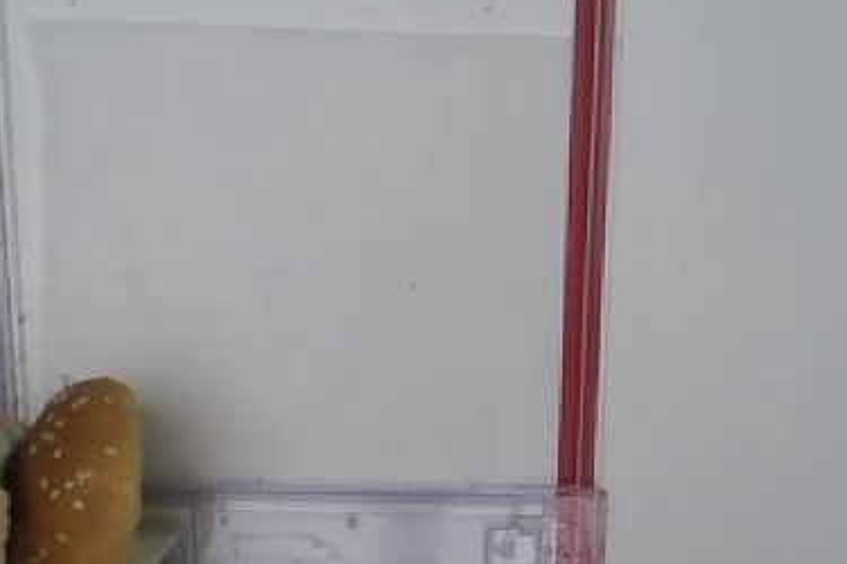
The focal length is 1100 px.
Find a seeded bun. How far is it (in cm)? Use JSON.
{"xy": [77, 490], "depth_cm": 24.0}
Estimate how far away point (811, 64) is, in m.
0.287
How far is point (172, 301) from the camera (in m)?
0.307
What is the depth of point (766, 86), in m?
0.288
